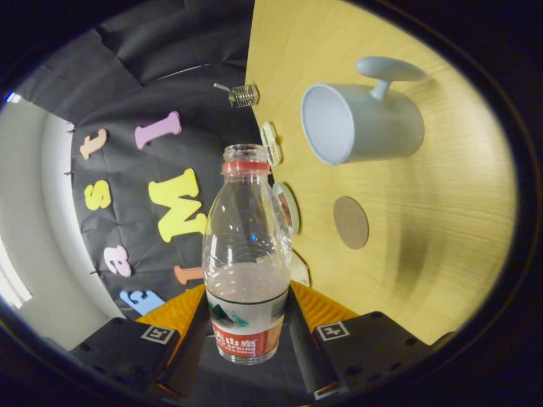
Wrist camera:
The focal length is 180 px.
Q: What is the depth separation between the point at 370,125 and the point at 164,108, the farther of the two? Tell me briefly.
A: Close to 64.0 centimeters.
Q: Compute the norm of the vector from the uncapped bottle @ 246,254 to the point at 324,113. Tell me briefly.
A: approx 12.7 centimeters
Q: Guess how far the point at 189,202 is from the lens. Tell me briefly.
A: Roughly 77.7 centimeters.
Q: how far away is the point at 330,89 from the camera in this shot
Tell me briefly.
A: Roughly 9.6 centimeters from the viewpoint.
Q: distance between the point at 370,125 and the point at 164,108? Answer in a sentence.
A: That's roughly 105.5 centimeters.
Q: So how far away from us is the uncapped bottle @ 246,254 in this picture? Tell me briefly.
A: Roughly 9.9 centimeters.
